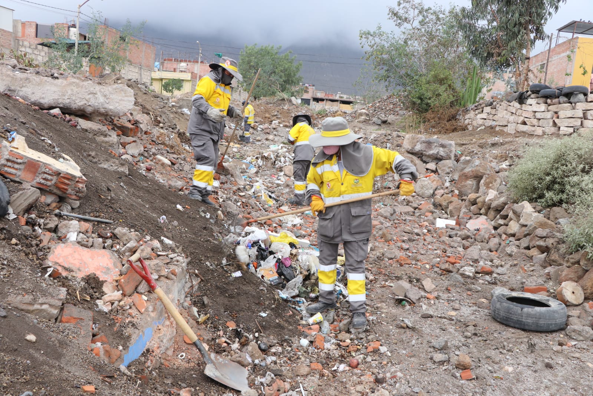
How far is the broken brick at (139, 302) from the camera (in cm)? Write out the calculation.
Edges: (133, 294), (144, 310)
Actual span ≈ 12.8 cm
Apparent span = √((144 − 133)² + (310 − 294)²) = 19 px
Focal length ≈ 430 px
Distance = focal length × actual span ÷ apparent span = 430 × 12.8 ÷ 19 = 289.7 cm
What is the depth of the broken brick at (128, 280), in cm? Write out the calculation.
Edges: (122, 293), (139, 276)
Actual span ≈ 15.9 cm
Apparent span = √((139 − 122)² + (293 − 276)²) = 24 px
Distance = focal length × actual span ÷ apparent span = 430 × 15.9 ÷ 24 = 284.9 cm
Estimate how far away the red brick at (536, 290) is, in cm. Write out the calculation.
Edges: (523, 290), (547, 289)
Actual span ≈ 24.0 cm
Apparent span = √((547 − 523)² + (290 − 289)²) = 24 px
Distance = focal length × actual span ÷ apparent span = 430 × 24.0 ÷ 24 = 430.0 cm
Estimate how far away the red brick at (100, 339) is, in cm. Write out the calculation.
Edges: (91, 340), (108, 341)
Actual span ≈ 9.8 cm
Apparent span = √((108 − 91)² + (341 − 340)²) = 17 px
Distance = focal length × actual span ÷ apparent span = 430 × 9.8 ÷ 17 = 247.9 cm
